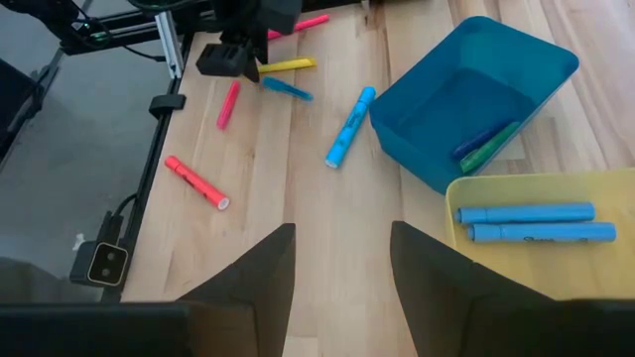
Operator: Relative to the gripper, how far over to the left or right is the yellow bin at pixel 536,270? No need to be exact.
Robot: 0.20m to the right
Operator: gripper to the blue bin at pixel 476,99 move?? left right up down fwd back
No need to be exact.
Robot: 0.19m to the right, then 0.01m up, then 0.31m forward
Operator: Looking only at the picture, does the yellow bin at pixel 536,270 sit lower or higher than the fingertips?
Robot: Lower
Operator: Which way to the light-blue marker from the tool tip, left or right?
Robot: Right
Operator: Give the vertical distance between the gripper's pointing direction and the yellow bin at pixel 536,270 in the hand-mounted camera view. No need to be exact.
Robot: 0.13m down
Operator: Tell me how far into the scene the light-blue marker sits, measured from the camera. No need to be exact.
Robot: 0.40m
